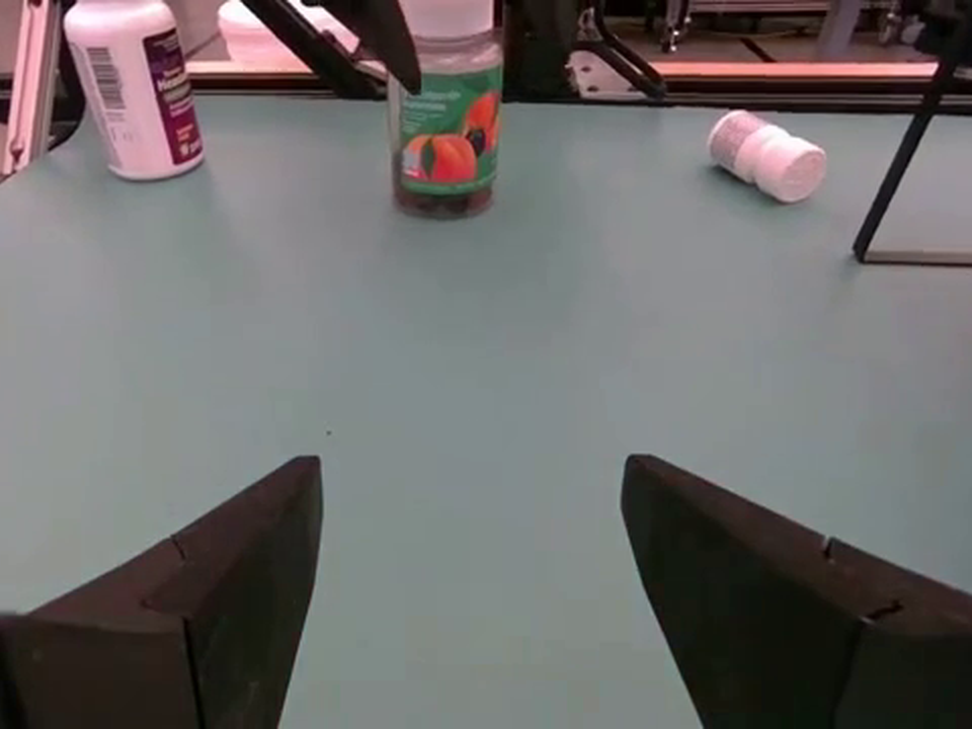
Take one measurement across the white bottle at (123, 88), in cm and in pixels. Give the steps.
Physical size ≈ 6.2 cm
Edge pixels: (88, 97), (187, 73)
Apparent size = √((187 − 88)² + (97 − 73)²) = 102 px
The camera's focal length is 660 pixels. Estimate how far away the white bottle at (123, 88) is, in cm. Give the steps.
Depth = focal length × physical size / apparent size = 660 × 6.2 / 102 = 40.1 cm
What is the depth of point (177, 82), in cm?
41.5
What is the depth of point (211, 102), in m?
0.548
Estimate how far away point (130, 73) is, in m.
0.394
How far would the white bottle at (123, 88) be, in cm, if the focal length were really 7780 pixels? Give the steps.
Depth = focal length × physical size / apparent size = 7780 × 6.2 / 102 = 472.9 cm
